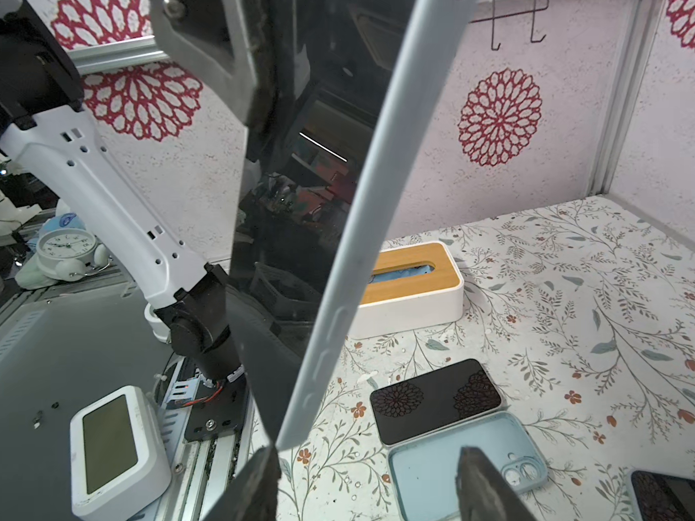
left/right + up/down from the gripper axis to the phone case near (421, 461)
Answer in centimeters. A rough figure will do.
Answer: 5 centimeters right and 24 centimeters down
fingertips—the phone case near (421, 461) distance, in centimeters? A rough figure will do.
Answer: about 30 centimeters
